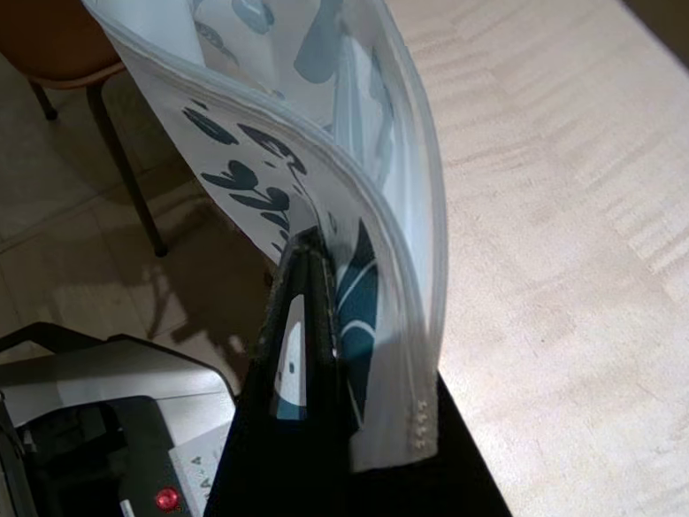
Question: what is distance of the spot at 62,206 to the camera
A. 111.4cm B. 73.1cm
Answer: A

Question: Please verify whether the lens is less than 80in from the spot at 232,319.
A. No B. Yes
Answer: B

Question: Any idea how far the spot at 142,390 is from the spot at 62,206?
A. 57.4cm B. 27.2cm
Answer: A

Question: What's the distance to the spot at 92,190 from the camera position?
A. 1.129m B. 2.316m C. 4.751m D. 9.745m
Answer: A

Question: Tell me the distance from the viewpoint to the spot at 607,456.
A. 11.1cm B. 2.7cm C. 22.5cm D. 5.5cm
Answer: C

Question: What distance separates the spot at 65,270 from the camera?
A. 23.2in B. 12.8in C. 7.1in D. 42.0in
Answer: D

